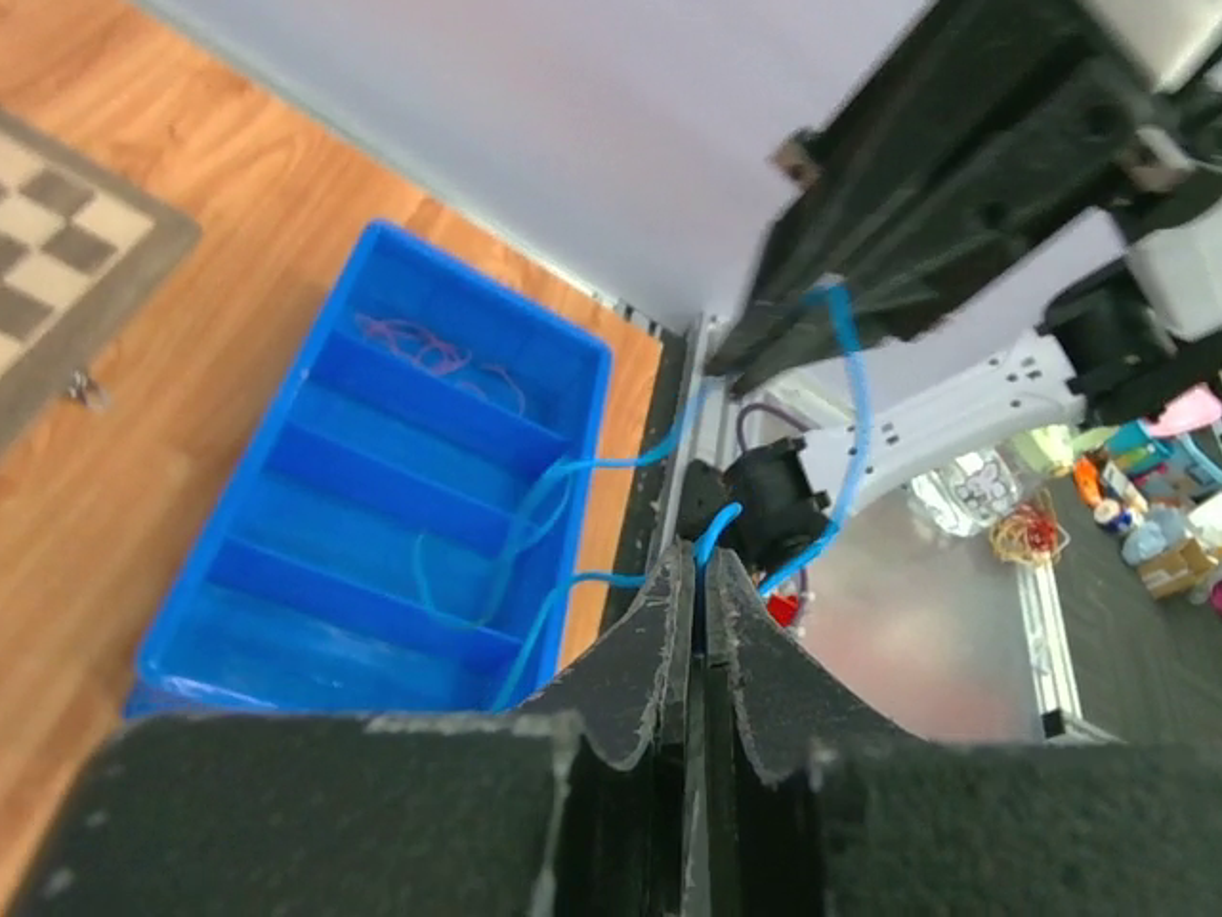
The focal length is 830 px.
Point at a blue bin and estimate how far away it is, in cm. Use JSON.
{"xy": [356, 640], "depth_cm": 50.1}
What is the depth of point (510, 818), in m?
0.032
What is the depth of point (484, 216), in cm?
85.7
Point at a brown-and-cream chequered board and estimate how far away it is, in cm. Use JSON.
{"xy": [8, 234], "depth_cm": 47.4}
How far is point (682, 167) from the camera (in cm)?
79.1
